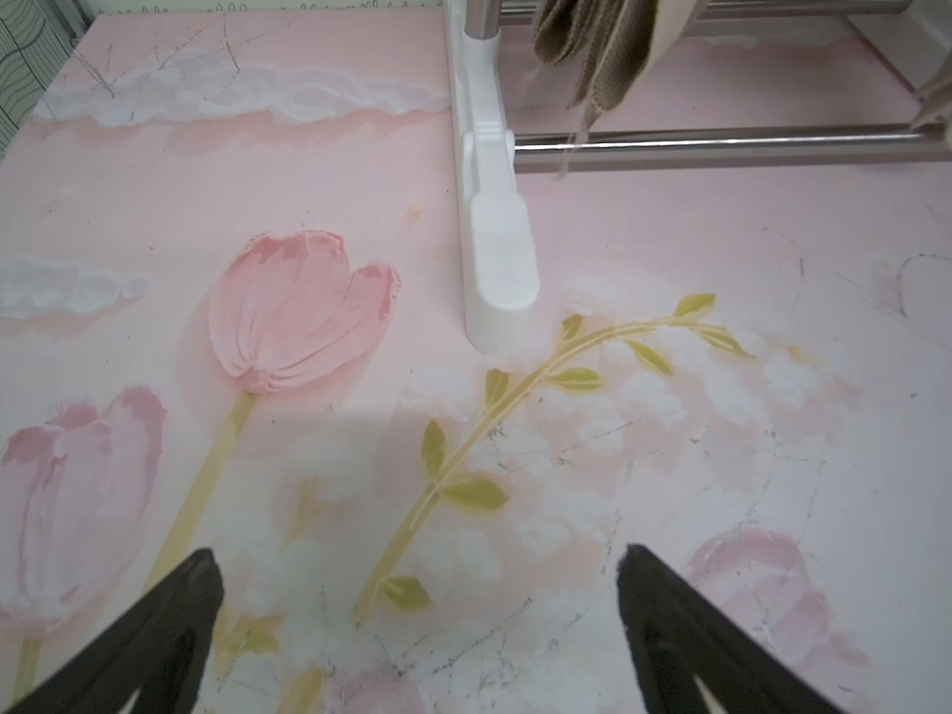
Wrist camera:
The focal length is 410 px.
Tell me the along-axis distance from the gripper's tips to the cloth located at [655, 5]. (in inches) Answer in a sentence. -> The approach-axis offset between the TCP and the cloth located at [655, 5] is 6.0 inches.
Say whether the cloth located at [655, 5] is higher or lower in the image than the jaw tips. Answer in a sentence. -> The cloth located at [655, 5] is higher in the image.
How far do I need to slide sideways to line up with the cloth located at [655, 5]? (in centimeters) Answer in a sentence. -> Centering the tool tip on the cloth located at [655, 5] calls for a sideways translation of 10.0 centimeters to the right.
